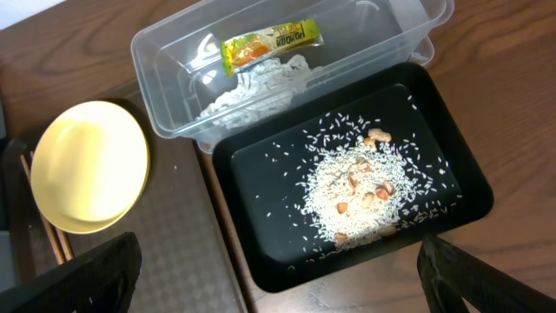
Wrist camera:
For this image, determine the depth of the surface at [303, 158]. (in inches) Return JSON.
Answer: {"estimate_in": 14.3}
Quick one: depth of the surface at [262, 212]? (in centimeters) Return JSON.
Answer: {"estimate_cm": 36.2}
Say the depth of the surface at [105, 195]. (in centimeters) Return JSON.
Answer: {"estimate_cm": 40.1}
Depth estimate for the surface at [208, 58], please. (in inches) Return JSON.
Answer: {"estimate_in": 14.6}
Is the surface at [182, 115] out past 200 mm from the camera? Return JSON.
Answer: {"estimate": true}
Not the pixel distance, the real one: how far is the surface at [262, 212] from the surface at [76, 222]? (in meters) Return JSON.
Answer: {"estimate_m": 0.270}
